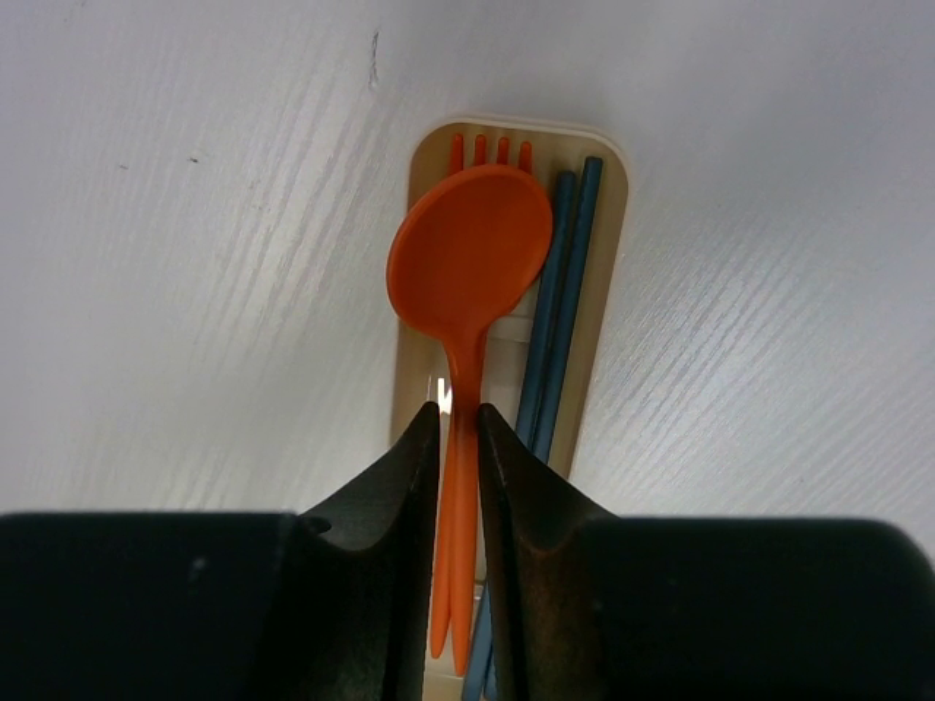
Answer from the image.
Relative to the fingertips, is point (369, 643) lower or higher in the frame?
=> lower
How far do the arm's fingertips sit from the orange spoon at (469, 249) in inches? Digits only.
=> 1.8
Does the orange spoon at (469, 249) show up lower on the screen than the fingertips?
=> no
